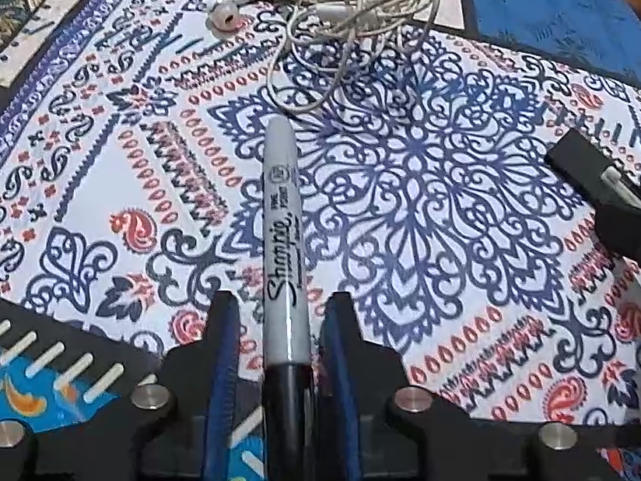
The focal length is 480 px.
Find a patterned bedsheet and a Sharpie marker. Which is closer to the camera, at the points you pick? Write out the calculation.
Patterned bedsheet: pixel (517, 170), depth ≈ 15.8 cm
Sharpie marker: pixel (285, 263), depth ≈ 12.7 cm
Depths: 12.7 < 15.8
Answer: Sharpie marker
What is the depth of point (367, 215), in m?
0.146
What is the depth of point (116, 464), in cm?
6.0
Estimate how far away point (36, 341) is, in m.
0.120
